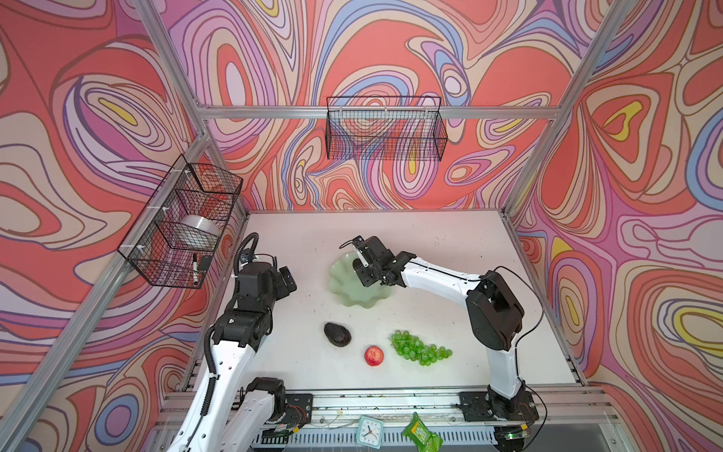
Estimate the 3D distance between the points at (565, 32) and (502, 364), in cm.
91.3
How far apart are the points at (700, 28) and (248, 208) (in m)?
1.422
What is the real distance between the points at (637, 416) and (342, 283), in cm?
86.3
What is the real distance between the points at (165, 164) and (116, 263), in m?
0.315
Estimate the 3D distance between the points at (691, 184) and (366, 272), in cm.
75.2
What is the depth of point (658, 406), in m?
0.637
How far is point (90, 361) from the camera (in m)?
0.570
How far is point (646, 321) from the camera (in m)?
0.659
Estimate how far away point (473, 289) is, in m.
0.531
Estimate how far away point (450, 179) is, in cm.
116.8
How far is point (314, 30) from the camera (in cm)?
77.6
